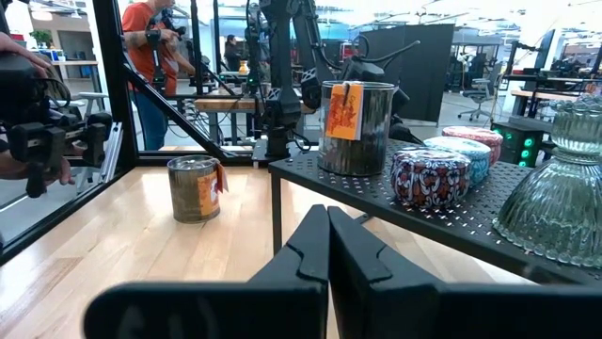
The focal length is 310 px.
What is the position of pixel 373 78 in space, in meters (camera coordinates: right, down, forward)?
(0.130, -0.164, 0.544)

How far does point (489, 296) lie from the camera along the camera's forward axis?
3.5 centimetres

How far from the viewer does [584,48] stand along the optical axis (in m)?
3.166

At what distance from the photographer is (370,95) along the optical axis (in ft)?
1.013

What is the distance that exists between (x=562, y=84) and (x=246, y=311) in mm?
3536

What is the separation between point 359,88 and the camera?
1.012 ft

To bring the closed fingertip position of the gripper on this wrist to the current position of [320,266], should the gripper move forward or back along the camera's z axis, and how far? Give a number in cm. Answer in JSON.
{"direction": "back", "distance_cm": 4.4}

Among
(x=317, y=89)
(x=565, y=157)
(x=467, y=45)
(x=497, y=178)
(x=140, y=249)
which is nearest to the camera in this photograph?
(x=565, y=157)

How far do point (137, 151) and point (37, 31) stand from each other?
3984 millimetres

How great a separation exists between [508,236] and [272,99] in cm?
55.6

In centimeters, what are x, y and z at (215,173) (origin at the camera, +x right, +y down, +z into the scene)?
(-14.2, 0.5, 51.0)

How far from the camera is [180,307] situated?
3.4cm

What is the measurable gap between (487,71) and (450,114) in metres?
0.717

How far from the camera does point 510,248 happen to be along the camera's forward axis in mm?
212

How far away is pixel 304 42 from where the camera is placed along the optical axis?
2.155ft

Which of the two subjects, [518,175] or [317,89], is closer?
[518,175]

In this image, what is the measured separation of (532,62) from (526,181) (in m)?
3.915

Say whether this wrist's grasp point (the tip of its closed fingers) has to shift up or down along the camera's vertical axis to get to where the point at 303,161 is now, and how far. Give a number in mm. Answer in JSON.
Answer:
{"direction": "up", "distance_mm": 30}

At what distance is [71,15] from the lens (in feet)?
11.584

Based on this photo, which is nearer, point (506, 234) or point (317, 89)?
point (506, 234)

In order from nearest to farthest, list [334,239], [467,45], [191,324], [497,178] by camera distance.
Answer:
[191,324]
[334,239]
[497,178]
[467,45]

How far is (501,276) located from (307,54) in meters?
0.532

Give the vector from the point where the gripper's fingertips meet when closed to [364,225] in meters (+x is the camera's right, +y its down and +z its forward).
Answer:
(0.092, 0.070, 0.386)

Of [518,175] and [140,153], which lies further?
[140,153]

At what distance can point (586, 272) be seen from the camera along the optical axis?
195mm

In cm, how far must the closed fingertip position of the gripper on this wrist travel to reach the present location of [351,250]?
3.6

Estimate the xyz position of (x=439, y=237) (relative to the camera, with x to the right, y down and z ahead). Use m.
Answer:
(0.107, 0.052, 0.235)
